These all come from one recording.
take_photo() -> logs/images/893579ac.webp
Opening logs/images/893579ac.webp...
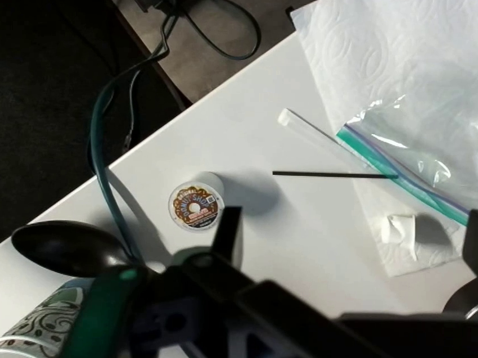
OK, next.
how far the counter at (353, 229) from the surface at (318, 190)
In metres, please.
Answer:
0.055
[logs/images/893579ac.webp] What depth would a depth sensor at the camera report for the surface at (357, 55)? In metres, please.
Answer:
0.346
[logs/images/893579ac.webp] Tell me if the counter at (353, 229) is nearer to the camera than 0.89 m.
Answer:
Yep.
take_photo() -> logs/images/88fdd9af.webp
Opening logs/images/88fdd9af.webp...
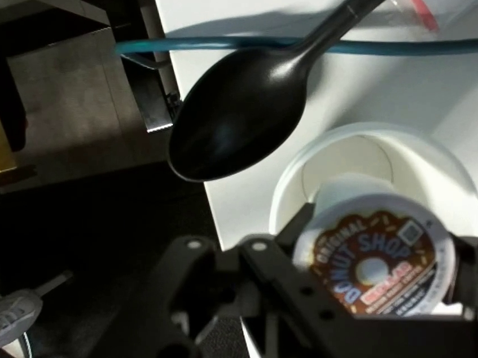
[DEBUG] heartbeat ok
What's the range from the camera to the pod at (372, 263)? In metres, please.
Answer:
0.135
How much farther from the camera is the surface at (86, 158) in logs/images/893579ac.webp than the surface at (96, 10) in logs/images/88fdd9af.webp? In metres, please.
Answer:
0.447
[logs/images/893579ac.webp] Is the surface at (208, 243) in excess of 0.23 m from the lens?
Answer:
Yep.
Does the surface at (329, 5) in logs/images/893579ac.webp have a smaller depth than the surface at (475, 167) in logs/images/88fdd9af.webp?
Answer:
Nope.
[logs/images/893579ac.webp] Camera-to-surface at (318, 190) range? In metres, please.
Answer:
0.395
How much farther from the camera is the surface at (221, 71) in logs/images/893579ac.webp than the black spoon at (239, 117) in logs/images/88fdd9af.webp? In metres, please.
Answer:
0.961
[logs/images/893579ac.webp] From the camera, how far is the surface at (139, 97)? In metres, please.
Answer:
1.265
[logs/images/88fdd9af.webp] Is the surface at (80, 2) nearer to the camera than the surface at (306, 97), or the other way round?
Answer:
surface at (306, 97)
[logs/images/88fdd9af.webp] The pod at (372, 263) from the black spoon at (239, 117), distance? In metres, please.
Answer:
0.146
